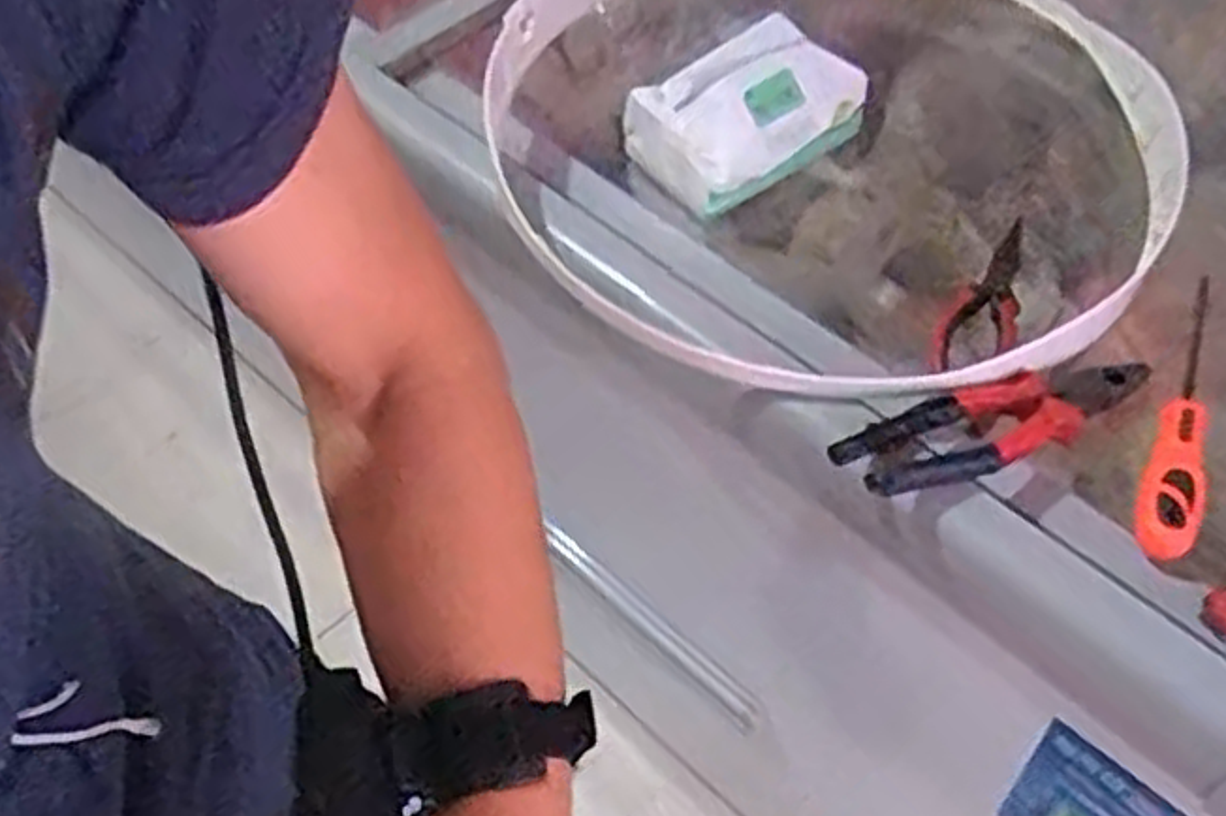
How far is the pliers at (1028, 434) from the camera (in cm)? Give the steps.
Edges: (827, 455), (1152, 371)
Physical span across the view ≈ 19.0 cm
Span in pixels = √((1152 − 827)² + (455 − 371)²) = 336 px
Focal length ≈ 1180 px
Distance from the camera = focal length × physical span ÷ span in pixels = 1180 × 19.0 ÷ 336 = 66.7 cm
